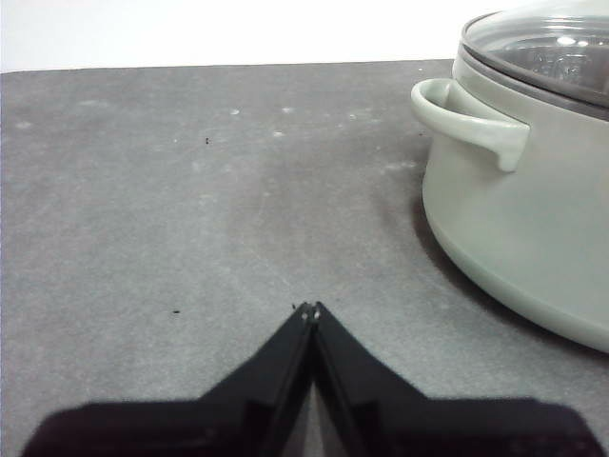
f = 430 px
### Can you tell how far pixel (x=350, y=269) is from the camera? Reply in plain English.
Its depth is about 30 cm.

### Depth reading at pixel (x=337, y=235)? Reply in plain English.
Close to 33 cm.

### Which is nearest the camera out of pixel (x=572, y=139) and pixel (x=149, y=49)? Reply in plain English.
The nearer one is pixel (x=572, y=139).

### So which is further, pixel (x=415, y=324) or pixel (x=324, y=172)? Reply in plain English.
I'd go with pixel (x=324, y=172).

